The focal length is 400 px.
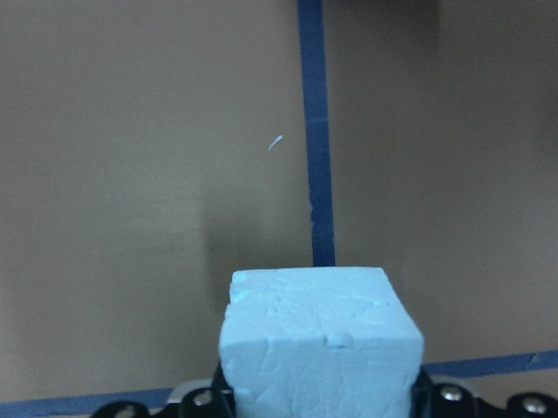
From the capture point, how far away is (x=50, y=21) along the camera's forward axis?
156 mm

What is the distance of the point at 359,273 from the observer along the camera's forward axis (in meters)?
0.155

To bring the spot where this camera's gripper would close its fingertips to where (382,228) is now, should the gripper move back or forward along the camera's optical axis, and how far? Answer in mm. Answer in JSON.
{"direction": "forward", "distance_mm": 20}

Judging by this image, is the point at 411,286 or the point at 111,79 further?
the point at 411,286

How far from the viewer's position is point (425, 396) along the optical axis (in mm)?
108

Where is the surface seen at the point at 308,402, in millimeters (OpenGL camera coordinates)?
(8, -55, -115)

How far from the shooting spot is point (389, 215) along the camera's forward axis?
0.179m

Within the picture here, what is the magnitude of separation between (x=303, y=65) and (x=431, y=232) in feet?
0.301

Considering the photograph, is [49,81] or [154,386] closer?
[49,81]

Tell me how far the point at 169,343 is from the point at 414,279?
11.6 centimetres

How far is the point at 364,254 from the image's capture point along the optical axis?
0.182 meters

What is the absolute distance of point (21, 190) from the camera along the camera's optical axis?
168mm

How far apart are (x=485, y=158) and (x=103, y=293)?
178 millimetres

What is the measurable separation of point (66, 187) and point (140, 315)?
0.210ft

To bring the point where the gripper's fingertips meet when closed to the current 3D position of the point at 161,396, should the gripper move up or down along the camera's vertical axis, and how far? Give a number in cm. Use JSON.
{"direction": "down", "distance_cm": 3.0}

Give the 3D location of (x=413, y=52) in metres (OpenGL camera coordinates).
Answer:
(0.054, 0.065, -0.165)

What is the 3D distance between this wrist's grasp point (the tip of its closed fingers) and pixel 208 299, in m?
0.053

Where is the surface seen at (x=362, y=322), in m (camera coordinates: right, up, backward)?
(0.024, -0.033, -0.119)

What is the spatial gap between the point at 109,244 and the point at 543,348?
0.690ft

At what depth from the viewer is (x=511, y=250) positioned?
0.608ft

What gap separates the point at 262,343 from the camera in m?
0.112

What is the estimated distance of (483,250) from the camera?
0.606 feet

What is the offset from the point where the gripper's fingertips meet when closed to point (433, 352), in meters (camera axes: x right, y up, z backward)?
(0.061, -0.010, -0.033)

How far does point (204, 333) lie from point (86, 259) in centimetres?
6.1
